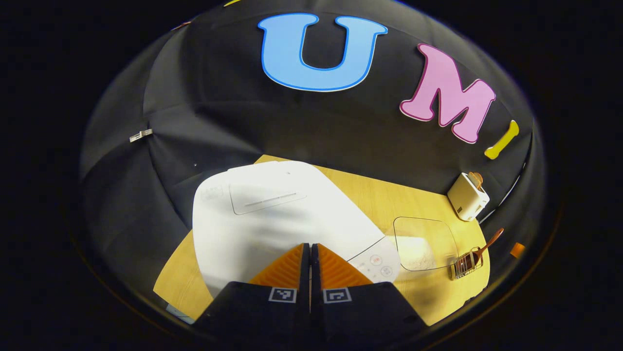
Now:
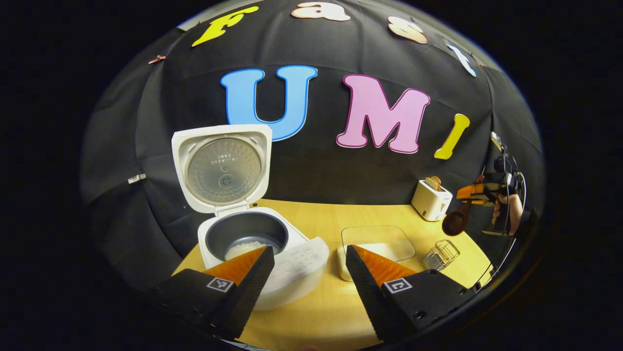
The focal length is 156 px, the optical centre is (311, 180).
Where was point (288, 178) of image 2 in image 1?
[329, 138]
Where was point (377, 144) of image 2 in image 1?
[442, 123]
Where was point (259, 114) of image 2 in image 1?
[305, 58]
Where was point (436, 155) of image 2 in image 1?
[486, 152]
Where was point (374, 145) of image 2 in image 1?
[438, 123]
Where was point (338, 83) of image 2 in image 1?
[411, 47]
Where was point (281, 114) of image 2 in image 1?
[337, 62]
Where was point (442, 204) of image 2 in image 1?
[479, 205]
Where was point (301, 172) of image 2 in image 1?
[347, 137]
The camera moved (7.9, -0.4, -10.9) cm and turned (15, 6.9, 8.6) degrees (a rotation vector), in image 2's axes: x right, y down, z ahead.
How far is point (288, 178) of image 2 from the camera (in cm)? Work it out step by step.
Match in image 1: (329, 138)
Lens distortion: too large to triangulate
Depth ≈ 62.3 cm
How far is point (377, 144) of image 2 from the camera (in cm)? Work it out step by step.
Match in image 1: (442, 123)
Lens distortion: too large to triangulate
Depth ≈ 51.7 cm
